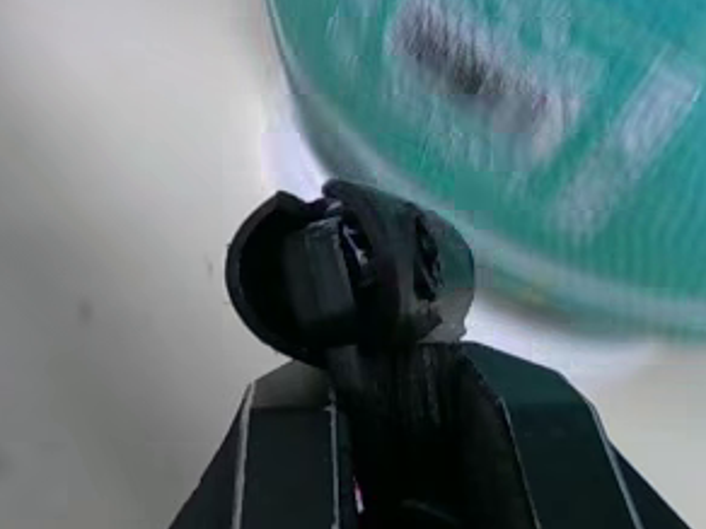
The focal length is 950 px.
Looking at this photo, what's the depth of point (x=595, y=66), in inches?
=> Point (x=595, y=66) sits about 5.4 inches away.
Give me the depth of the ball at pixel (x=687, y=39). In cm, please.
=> The ball at pixel (x=687, y=39) sits about 13.3 centimeters away.
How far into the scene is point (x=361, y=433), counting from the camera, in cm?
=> It's roughly 8.3 centimeters from the lens.
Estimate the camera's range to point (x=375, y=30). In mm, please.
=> The camera is 151 millimeters from point (x=375, y=30).
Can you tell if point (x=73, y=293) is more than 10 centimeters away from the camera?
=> yes
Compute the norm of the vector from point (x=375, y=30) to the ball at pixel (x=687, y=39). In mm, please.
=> Around 46 millimeters.
